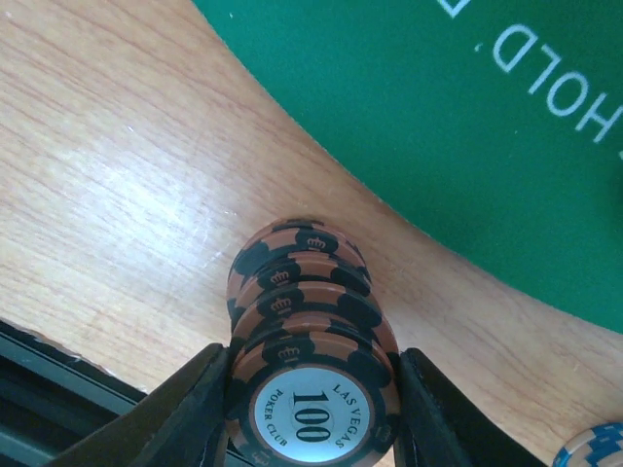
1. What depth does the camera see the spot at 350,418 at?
Close to 3.1 in.
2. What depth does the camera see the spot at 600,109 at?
Close to 3.7 in.
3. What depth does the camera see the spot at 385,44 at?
Close to 3.6 in.
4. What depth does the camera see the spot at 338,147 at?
Close to 3.9 in.
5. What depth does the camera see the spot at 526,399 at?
Close to 4.8 in.
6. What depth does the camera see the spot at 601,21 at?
Close to 3.5 in.
